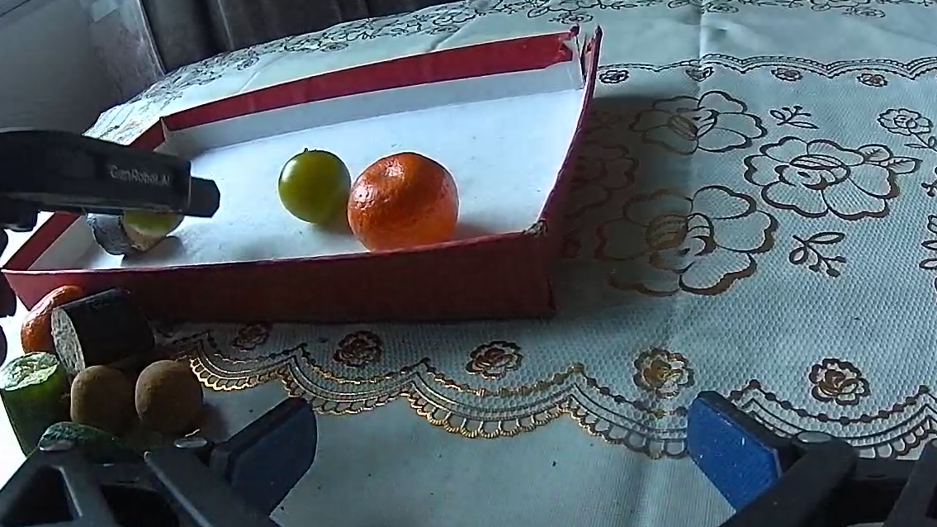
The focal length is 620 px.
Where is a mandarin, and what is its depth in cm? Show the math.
Location: (405, 197)
Edge pixels: (347, 207), (456, 193)
Apparent size = √((456 − 347)² + (207 − 193)²) = 110 px
Physical size ≈ 4.3 cm
Distance from the camera = focal length × physical size / apparent size = 620 × 4.3 / 110 = 24.2 cm
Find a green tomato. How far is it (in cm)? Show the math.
Location: (313, 182)
Edge pixels: (305, 220), (322, 151)
Apparent size = √((322 − 305)² + (220 − 151)²) = 71 px
Physical size ≈ 3.4 cm
Distance from the camera = focal length × physical size / apparent size = 620 × 3.4 / 71 = 29.7 cm
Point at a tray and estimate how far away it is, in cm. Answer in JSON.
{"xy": [501, 111], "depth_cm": 34.2}
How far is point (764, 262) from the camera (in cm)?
20.3
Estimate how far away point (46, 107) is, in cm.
78.6
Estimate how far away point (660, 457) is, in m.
0.153
